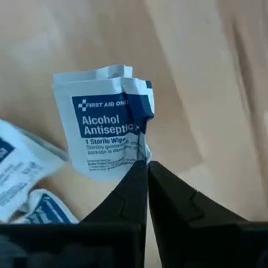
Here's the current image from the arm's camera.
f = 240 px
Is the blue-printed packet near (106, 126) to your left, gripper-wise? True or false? true
